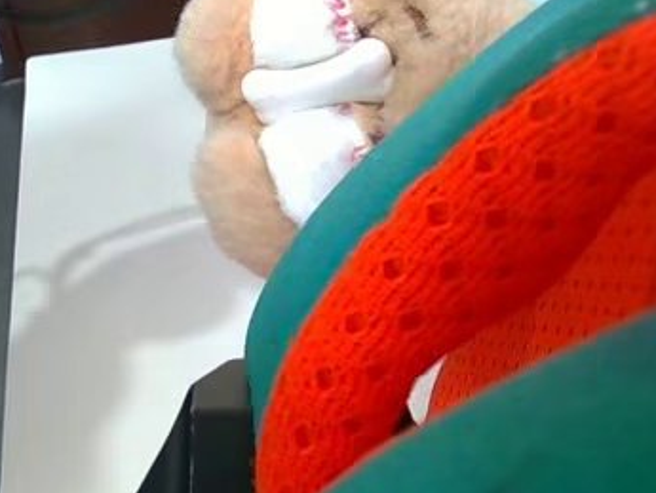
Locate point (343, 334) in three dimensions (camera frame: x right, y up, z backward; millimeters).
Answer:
(1, -7, -59)

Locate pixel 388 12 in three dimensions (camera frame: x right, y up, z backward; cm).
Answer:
(1.1, 4.4, -14.8)

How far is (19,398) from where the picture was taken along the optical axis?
335 mm

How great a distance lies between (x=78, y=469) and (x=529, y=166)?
0.967 feet

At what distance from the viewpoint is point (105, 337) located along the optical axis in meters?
0.367

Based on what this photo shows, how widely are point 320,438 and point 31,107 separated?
22.93 inches

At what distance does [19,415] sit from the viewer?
32.7cm

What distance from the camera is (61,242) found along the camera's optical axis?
16.84 inches

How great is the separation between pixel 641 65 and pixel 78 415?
0.317 metres

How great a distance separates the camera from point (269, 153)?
0.493ft

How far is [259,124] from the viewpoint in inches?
6.02

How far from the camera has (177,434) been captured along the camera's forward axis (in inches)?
2.89

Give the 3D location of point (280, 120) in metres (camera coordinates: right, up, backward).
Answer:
(-0.010, 0.024, -0.150)

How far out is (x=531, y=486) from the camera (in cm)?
5.1

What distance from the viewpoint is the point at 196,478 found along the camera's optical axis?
0.066 m

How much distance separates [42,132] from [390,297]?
53.6 cm
